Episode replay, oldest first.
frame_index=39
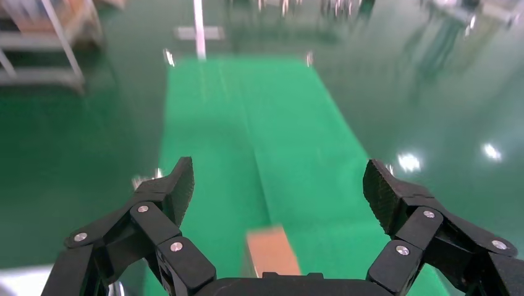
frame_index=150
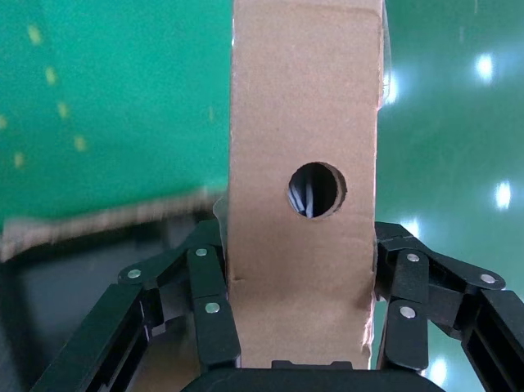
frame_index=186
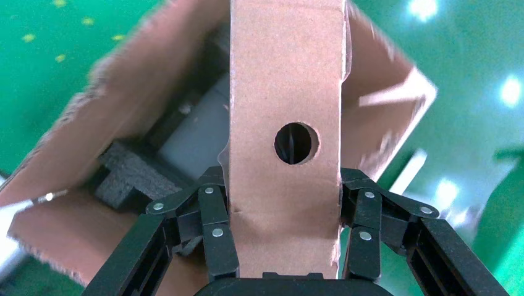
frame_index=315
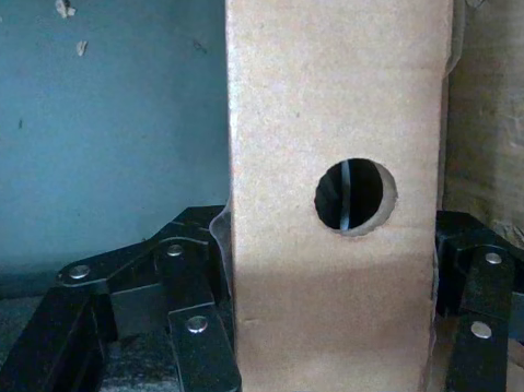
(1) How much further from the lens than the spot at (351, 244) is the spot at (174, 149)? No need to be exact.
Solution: 5 inches
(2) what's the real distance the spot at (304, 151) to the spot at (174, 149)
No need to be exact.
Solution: 6 inches
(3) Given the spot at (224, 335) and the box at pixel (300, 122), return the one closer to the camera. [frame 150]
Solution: the spot at (224, 335)
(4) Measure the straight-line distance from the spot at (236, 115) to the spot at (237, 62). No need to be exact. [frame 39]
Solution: 12 inches
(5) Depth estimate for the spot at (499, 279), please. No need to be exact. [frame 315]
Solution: 4 inches
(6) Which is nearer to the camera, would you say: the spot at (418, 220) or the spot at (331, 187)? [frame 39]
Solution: the spot at (418, 220)
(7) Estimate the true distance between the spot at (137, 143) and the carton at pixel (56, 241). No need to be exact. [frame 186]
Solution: 8 inches
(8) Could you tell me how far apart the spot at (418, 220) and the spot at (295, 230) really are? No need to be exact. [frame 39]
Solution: 20 inches
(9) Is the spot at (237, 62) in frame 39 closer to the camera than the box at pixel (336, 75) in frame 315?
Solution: no
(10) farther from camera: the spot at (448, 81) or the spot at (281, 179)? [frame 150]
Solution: the spot at (448, 81)
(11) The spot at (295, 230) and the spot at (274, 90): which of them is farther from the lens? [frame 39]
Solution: the spot at (274, 90)
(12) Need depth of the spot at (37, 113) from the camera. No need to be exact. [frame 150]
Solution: 18 inches
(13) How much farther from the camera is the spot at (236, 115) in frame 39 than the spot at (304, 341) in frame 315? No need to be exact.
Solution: 28 inches
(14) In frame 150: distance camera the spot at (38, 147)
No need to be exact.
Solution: 18 inches
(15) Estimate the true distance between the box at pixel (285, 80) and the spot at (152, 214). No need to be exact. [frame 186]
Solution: 3 inches
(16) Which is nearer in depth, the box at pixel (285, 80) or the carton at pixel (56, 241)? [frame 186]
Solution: the box
